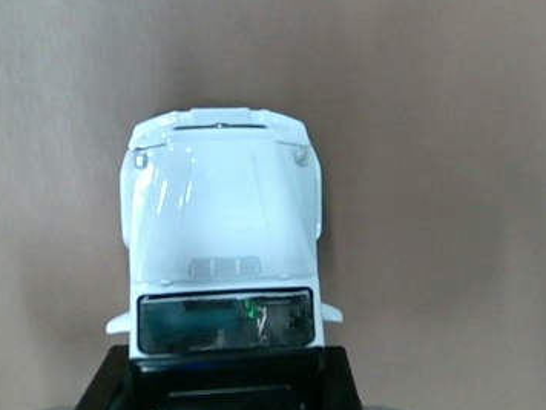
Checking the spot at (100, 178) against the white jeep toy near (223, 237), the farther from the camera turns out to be the spot at (100, 178).
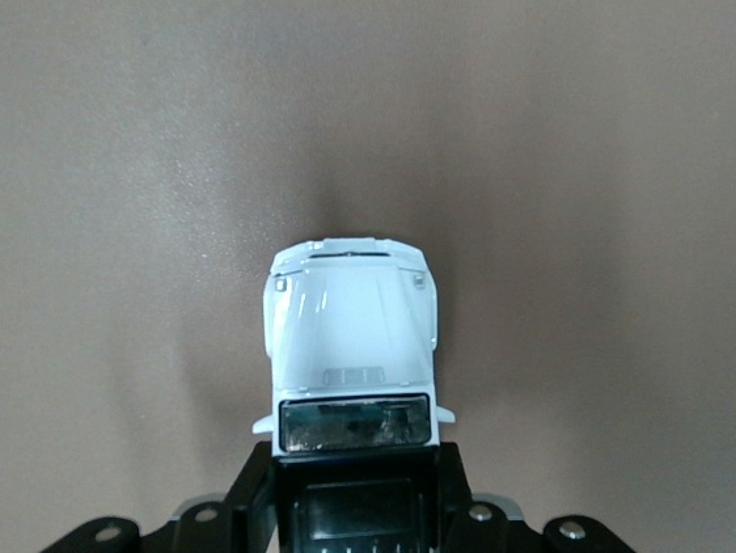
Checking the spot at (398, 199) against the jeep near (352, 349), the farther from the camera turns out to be the spot at (398, 199).
